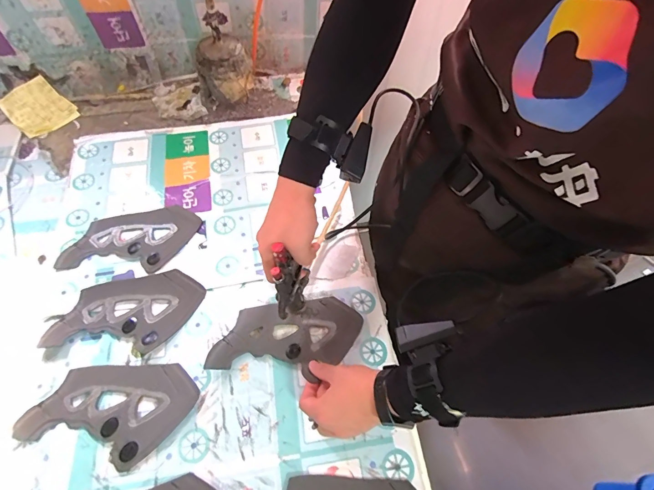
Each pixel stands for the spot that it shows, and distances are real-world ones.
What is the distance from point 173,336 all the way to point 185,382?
0.074 m

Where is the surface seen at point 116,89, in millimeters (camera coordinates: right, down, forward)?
(-498, -368, 815)

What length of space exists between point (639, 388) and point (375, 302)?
34.1cm

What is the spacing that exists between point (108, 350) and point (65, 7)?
682 mm

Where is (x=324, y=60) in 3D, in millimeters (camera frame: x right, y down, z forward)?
(-3, -213, 397)

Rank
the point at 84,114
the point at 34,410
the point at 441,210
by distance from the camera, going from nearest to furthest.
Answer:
the point at 441,210 < the point at 34,410 < the point at 84,114

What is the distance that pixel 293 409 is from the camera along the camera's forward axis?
1.576 ft

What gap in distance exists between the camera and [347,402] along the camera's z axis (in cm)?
40.8

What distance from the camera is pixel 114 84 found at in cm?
81.2

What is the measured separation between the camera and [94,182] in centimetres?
67.3

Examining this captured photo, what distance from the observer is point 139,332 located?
522 mm

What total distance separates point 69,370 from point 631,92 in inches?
26.52

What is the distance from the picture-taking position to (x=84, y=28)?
2.361 feet

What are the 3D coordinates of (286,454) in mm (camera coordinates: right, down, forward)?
(-54, 277, 455)

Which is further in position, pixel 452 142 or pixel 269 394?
pixel 269 394

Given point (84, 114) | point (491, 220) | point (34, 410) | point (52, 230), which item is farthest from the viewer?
point (84, 114)

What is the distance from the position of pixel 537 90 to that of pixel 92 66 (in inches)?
36.25

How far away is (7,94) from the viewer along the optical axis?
2.476 feet

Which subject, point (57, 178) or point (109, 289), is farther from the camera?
point (57, 178)

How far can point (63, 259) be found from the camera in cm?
58.3

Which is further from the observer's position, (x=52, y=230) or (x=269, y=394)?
(x=52, y=230)

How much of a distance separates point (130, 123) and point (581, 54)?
2.721 ft

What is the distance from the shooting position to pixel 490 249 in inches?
14.96
